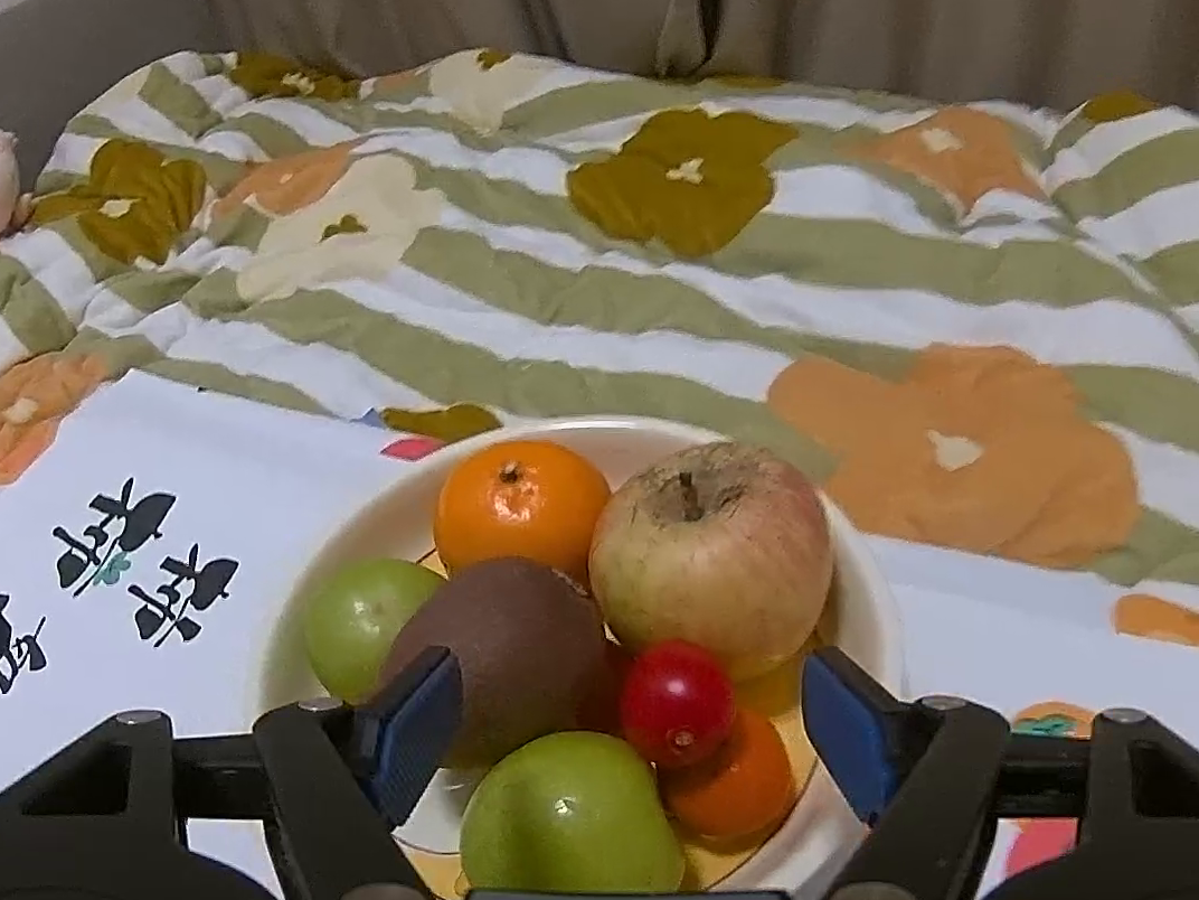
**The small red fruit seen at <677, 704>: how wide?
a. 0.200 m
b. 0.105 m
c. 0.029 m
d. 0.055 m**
c

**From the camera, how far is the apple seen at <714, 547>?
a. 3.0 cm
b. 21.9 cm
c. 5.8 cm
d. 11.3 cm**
b

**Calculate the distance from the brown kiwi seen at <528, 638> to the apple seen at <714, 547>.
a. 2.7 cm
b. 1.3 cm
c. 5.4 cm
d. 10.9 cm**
c

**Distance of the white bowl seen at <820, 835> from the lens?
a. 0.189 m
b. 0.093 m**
a

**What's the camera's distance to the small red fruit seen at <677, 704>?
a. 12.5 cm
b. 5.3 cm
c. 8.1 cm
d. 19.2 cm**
d

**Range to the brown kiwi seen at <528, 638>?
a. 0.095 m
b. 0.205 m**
b

